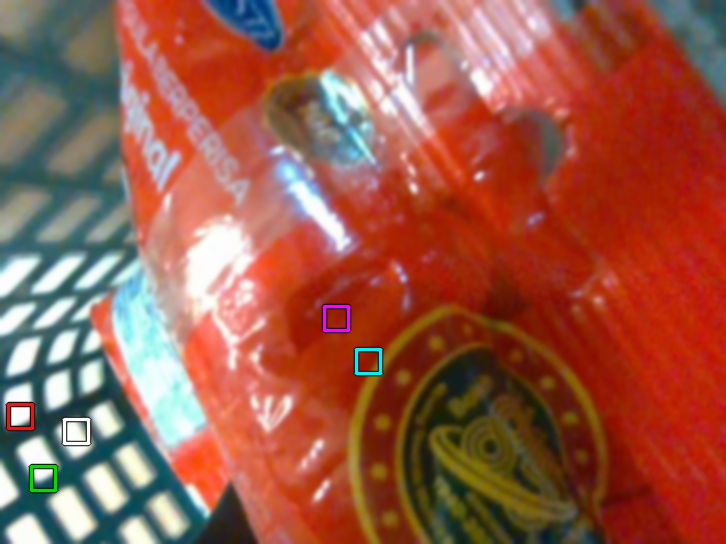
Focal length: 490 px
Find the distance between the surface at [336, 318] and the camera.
Approximately 6.5 cm

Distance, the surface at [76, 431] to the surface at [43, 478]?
Approximately 3.1 cm

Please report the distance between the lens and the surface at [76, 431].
Approximately 26.9 cm

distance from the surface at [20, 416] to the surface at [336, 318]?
Approximately 26.4 cm

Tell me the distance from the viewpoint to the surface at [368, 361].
Approximately 6.4 cm

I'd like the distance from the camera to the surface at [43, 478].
Approximately 24.3 cm

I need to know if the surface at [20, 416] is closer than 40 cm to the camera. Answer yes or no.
Yes

